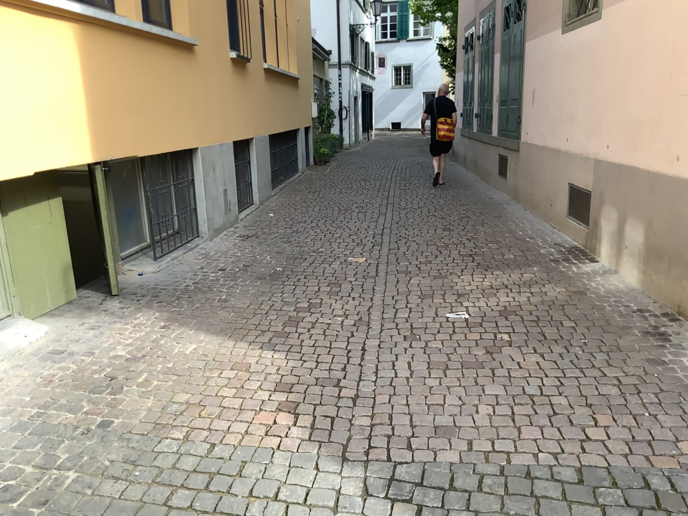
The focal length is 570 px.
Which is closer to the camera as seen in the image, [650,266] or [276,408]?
[276,408]

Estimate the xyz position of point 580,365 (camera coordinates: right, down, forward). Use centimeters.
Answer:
(137, 61, 322)

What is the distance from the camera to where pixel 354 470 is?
7.91 feet

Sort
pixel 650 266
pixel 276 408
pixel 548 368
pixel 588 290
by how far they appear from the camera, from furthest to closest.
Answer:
pixel 588 290 → pixel 650 266 → pixel 548 368 → pixel 276 408

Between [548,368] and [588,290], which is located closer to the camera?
[548,368]

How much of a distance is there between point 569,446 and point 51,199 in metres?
3.73

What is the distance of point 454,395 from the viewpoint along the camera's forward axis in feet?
9.82

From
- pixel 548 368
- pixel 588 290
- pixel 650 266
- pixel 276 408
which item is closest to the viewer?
pixel 276 408

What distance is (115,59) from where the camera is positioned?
4.37 m

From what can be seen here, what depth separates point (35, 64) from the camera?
11.5 ft

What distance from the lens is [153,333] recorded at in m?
3.79

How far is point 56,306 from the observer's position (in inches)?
165

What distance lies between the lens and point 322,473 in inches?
94.1

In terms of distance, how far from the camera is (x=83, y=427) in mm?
2656

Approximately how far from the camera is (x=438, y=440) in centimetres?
261

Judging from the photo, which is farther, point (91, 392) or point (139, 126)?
point (139, 126)

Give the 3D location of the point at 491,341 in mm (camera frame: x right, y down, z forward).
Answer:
(974, 527, 3617)

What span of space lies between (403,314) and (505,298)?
2.76 feet

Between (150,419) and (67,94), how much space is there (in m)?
2.34

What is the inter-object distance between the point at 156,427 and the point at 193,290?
2091 mm

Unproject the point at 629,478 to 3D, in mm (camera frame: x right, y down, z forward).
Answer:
(1161, 879, 2279)

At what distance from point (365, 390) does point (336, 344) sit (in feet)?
2.09

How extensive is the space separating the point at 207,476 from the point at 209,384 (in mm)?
820
